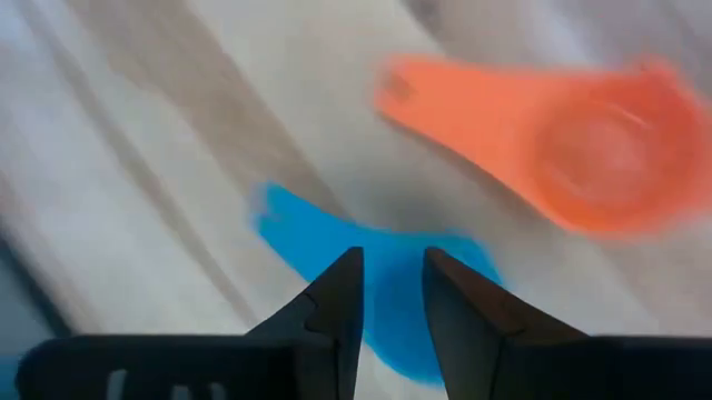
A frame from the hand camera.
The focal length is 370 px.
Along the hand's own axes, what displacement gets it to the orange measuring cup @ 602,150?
The fingertips will meet the orange measuring cup @ 602,150 after a gripper-frame move of 0.09 meters to the right, 0.02 meters up and 0.06 meters forward.
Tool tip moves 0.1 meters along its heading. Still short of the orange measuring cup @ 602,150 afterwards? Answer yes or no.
No
